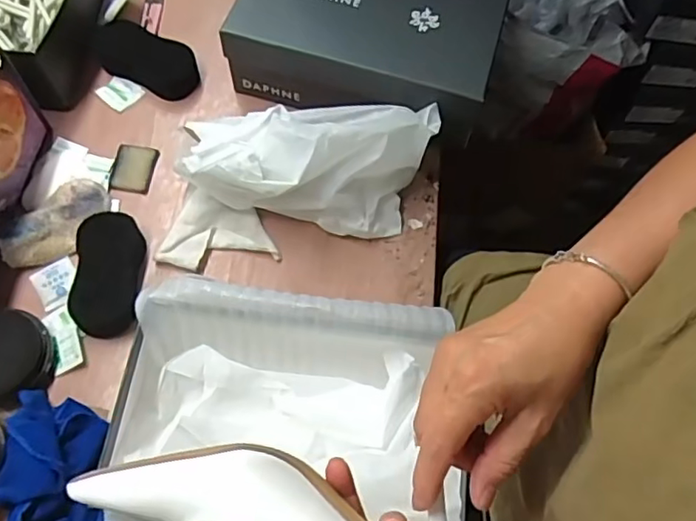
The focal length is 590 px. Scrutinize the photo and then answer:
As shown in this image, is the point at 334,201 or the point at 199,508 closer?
the point at 199,508

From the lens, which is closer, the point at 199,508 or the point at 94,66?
the point at 199,508

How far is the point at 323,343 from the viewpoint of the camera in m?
0.567

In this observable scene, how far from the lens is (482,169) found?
1.243 meters

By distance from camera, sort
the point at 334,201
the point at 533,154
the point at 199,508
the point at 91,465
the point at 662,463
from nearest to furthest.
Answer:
the point at 662,463, the point at 199,508, the point at 91,465, the point at 334,201, the point at 533,154

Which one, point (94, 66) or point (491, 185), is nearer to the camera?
point (94, 66)

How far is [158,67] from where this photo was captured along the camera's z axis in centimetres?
73.9

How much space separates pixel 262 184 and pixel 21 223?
0.851 ft

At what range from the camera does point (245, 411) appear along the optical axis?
551 millimetres

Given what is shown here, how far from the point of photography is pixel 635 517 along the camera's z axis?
253mm

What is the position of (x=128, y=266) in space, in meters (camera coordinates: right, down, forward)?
(-0.227, 0.007, 0.614)

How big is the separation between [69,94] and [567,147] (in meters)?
0.890

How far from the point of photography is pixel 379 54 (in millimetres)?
638

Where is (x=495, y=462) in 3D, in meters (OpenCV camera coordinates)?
(0.079, 0.108, 0.316)

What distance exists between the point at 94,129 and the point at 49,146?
54 millimetres

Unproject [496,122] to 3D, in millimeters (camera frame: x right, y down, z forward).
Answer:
(259, -241, 1032)

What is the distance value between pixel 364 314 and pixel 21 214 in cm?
39.3

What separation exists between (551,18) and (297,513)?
0.858m

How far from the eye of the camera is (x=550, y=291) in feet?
1.120

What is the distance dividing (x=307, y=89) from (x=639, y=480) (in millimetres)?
552

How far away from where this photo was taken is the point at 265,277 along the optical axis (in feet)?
2.121

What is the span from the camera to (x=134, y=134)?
2.349ft

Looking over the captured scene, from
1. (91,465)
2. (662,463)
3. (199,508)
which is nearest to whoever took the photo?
(662,463)
